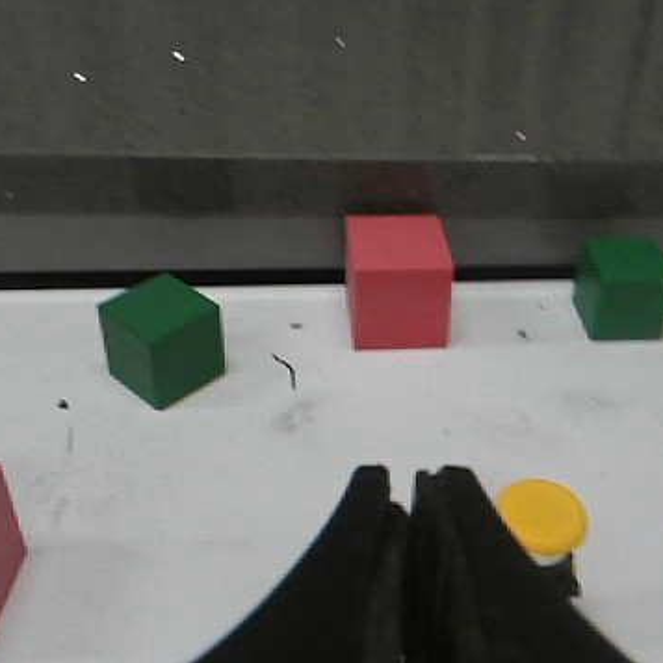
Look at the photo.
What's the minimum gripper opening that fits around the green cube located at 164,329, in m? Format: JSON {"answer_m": 0.072}
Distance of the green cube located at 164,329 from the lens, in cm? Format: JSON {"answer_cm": 48.7}
